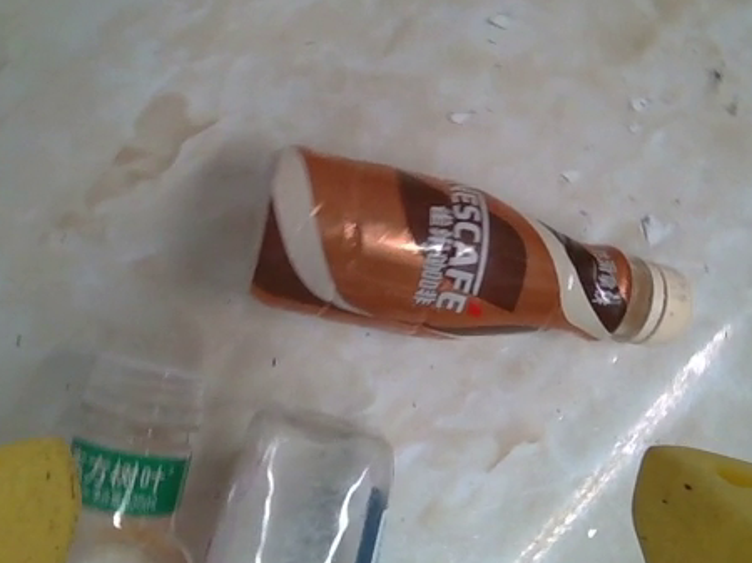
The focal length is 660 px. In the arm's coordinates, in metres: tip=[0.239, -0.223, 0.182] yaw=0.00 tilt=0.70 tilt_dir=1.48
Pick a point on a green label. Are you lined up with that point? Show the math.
Green label: pixel (122, 481)
Where the gripper would land if lowered vertically: (324, 428)
Error right in the image ≈ -0.064 m
Error up in the image ≈ -0.015 m
Image right, in the arm's axes = (cos(yaw), sin(yaw)) = (cos(0.00), sin(0.00)) = (1.000, 0.000)
Image up, in the arm's axes = (-sin(yaw), cos(yaw)) = (0.000, 1.000)
Move = error right * image right + error up * image up = -0.064 * (1.000, 0.000) + (-0.015) * (0.000, 1.000) = (-0.064, -0.015) m
Target = tip + move = (0.239, -0.223) + (-0.064, -0.015) = (0.175, -0.238) m
Length of the move = sqrt((-0.064)^2 + (-0.015)^2) = 0.066 m
Lined up (within 0.02 m)? 0.066 >= 0.02, so no
